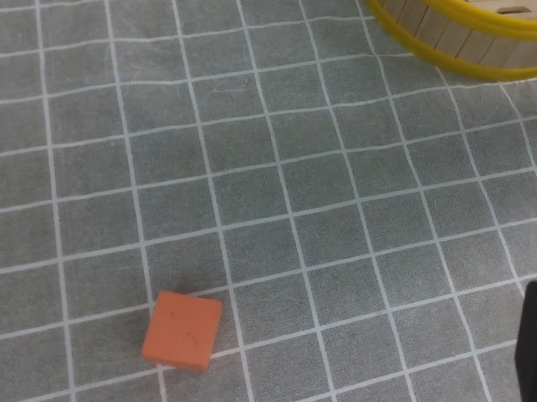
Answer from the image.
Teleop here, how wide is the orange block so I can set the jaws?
4 cm
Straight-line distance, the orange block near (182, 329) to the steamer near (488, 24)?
29 cm
